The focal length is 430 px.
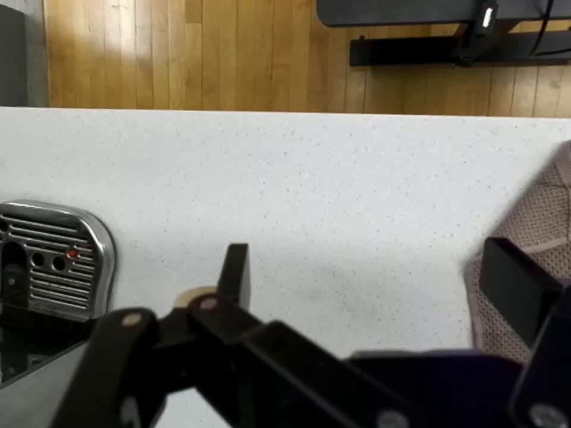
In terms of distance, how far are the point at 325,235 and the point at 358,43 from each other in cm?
90.9

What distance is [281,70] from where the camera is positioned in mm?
1370

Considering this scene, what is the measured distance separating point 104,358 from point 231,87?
1407 millimetres

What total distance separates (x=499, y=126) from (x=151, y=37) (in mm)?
1309

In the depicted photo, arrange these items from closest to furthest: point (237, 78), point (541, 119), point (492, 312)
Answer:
point (541, 119) → point (492, 312) → point (237, 78)

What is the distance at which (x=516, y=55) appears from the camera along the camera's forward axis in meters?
1.17

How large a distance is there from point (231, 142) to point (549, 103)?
1091mm

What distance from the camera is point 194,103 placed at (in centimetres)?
146.0

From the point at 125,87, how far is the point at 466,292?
1380 mm

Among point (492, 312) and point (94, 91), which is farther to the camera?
point (94, 91)

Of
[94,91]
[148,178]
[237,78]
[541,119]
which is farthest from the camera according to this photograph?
[94,91]

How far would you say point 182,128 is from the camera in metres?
0.54

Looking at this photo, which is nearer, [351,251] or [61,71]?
[351,251]

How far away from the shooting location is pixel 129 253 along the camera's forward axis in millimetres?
584

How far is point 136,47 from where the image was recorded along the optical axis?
147.8 cm

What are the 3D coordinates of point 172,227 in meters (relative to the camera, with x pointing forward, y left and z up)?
(0.563, 0.147, -0.017)

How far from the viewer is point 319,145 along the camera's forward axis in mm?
502

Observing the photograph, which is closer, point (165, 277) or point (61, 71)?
point (165, 277)

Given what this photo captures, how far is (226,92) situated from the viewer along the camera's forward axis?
1.43 meters

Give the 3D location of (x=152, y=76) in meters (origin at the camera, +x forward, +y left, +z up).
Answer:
(1.479, 0.455, 0.469)

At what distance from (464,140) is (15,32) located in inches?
65.36

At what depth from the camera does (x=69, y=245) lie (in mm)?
566

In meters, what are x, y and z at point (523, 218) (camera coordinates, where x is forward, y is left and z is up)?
(0.444, -0.243, -0.005)
